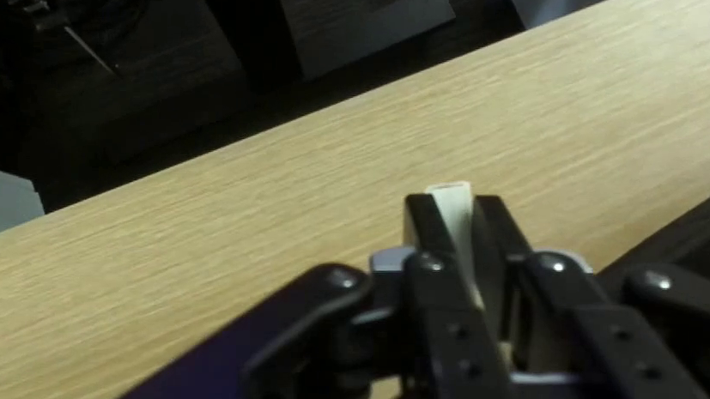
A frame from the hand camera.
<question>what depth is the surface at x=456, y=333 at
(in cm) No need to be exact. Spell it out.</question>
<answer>ten centimetres</answer>
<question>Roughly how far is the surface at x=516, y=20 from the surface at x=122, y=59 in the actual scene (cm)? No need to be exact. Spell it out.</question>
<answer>seventy-one centimetres</answer>
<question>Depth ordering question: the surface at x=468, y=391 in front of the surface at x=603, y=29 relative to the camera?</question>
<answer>yes</answer>
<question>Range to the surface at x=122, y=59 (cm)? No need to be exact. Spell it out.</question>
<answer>one hundred twelve centimetres</answer>
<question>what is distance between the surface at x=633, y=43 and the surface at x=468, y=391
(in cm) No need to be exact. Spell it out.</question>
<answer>thirty-one centimetres</answer>
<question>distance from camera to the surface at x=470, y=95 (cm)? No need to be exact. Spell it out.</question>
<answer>thirty-four centimetres</answer>
